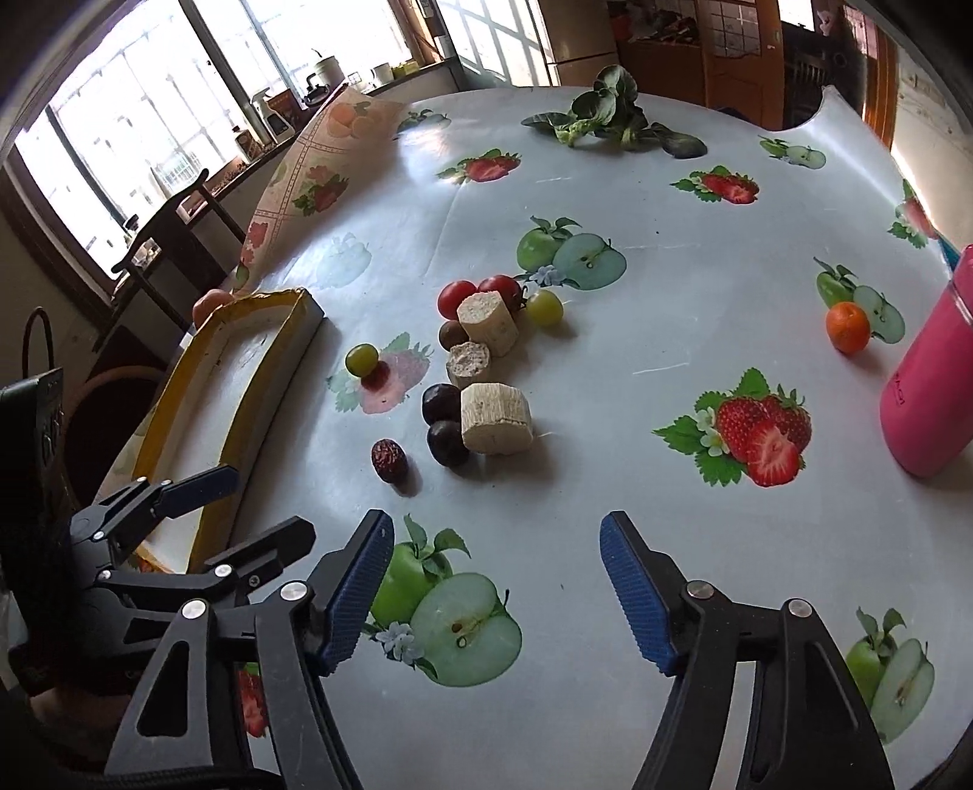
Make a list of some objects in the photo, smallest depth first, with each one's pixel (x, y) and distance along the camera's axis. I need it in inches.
beige cylindrical chunk: [495, 417]; 7.4 in
brown round nut: [389, 460]; 8.4 in
beige cylindrical chunk: [485, 318]; 9.0 in
beige cylindrical chunk: [468, 363]; 9.4 in
green grape: [543, 308]; 9.5 in
brown round nut: [451, 333]; 9.9 in
red cherry tomato: [510, 290]; 9.9 in
red cherry tomato: [452, 295]; 10.4 in
green grape: [362, 359]; 10.5 in
green leafy vegetable: [609, 110]; 12.0 in
yellow white tray: [218, 405]; 12.8 in

